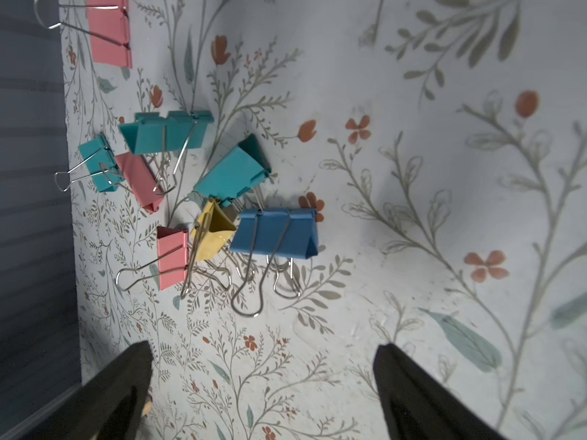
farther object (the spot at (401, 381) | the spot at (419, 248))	the spot at (419, 248)
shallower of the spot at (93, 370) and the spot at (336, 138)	the spot at (336, 138)
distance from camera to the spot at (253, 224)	6.1 in
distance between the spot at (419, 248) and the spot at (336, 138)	2.5 in
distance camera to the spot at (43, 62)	9.9 in
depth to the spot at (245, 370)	8.7 in
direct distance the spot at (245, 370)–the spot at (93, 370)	21.2 in
